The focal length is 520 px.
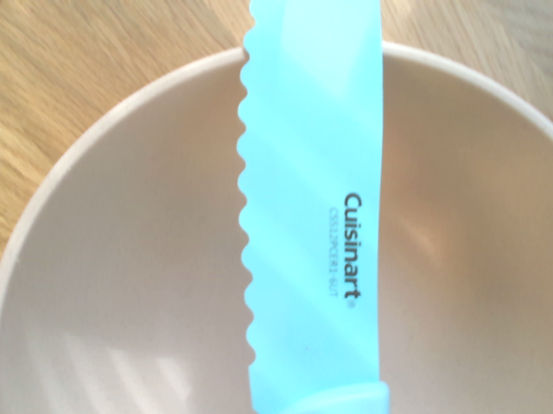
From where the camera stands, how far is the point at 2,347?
0.143 m

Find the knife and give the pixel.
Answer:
[310, 206]

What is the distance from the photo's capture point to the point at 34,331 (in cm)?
15.6

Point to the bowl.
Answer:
(130, 259)

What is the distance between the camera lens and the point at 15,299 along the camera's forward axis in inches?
5.75

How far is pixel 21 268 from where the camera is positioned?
0.146 m
